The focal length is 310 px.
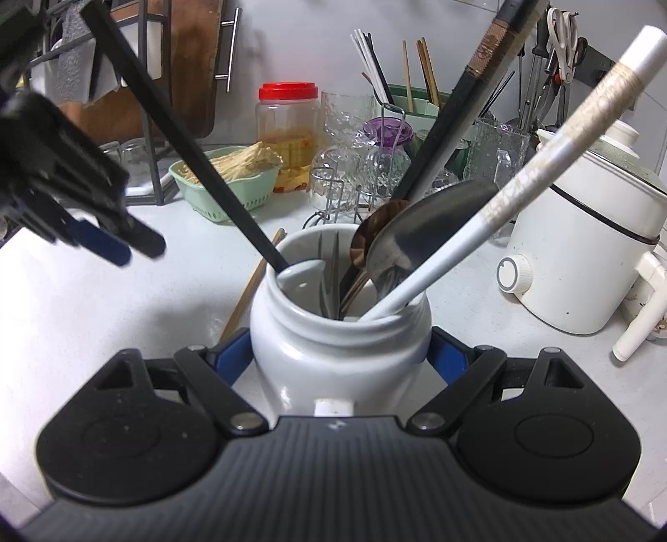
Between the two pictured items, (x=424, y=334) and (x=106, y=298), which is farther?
(x=106, y=298)

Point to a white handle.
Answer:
[521, 184]

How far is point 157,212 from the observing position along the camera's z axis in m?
0.393

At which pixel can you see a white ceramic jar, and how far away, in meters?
(334, 329), 0.086 meters

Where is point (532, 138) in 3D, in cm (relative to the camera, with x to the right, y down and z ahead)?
(31.1, -18.8, 39.2)

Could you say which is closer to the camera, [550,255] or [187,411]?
[187,411]

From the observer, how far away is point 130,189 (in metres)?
0.401

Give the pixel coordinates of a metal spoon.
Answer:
(421, 234)

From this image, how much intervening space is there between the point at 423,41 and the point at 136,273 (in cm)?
46.3

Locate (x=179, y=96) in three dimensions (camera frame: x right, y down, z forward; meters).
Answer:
(-0.255, -0.258, 0.399)

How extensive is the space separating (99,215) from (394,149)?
0.926 feet

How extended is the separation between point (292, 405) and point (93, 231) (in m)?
0.157

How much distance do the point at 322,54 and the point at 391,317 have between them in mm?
488

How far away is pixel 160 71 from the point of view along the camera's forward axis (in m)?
0.347

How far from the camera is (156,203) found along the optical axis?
1.333 feet

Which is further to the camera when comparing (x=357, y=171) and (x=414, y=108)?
(x=414, y=108)

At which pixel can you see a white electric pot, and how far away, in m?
[584, 250], 0.205 m

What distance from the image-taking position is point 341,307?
109 mm

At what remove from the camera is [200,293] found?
272 mm

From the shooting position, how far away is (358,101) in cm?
38.4

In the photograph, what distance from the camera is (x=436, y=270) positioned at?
7.5cm
